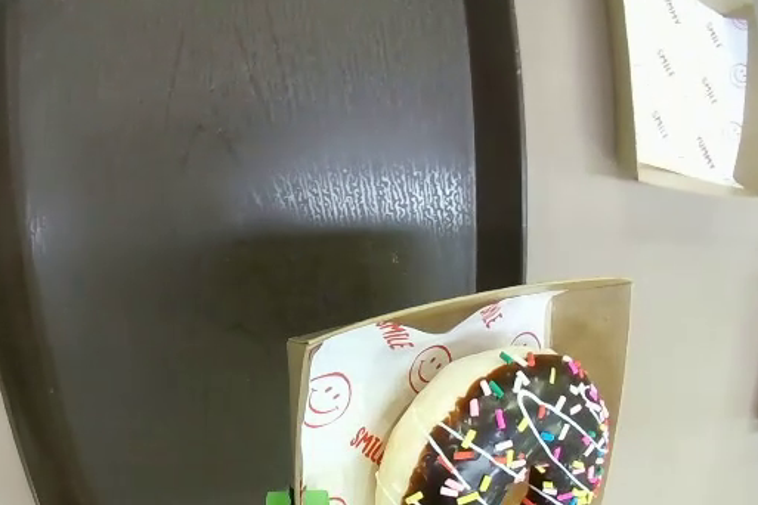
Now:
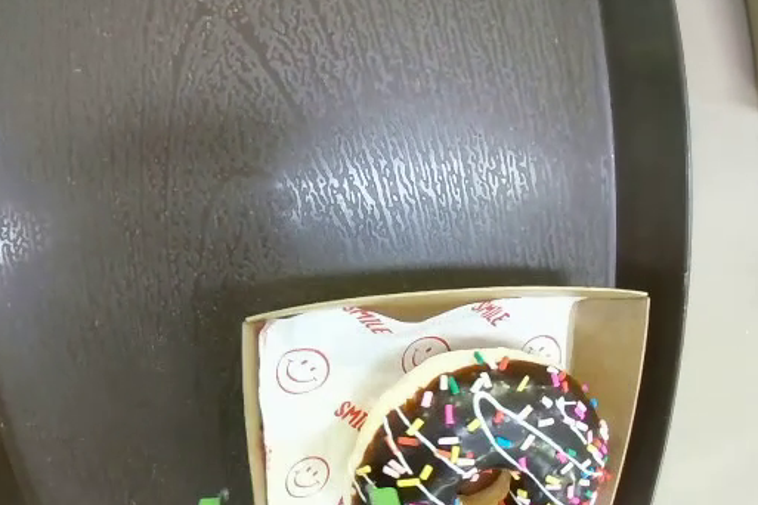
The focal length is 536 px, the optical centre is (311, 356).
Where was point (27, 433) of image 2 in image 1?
[69, 397]
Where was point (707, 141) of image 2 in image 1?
[563, 202]
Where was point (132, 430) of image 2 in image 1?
[142, 396]
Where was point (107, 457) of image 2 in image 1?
[124, 414]
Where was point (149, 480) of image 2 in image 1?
[152, 432]
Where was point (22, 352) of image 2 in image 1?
[71, 341]
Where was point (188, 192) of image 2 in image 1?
[186, 244]
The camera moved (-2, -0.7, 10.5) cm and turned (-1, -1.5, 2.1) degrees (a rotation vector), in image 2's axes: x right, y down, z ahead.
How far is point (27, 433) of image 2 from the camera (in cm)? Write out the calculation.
Match in image 1: (69, 397)
Lens distortion: too large to triangulate
Depth ~ 19.5 cm
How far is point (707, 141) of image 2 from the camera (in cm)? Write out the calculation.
Match in image 1: (563, 202)
Lens distortion: too large to triangulate
Depth ~ 17.6 cm
